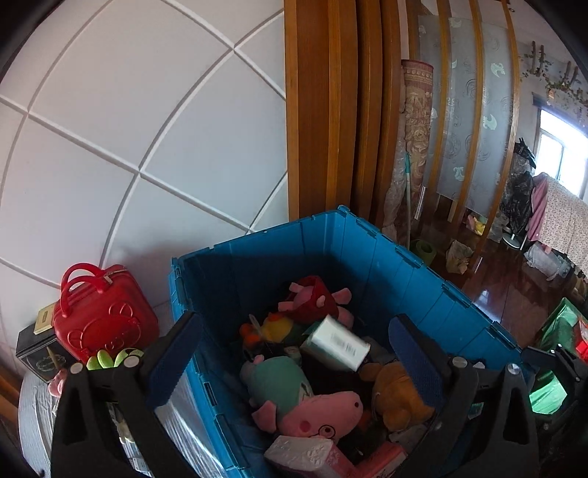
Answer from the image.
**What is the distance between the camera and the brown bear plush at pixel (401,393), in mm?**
243 mm

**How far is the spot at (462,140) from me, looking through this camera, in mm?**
862 mm

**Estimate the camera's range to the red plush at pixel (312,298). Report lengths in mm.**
459 mm

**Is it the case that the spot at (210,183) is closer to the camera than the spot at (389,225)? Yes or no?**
Yes

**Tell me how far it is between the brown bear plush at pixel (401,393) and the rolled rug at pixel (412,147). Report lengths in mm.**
1030 mm

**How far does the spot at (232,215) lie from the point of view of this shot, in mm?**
699 mm

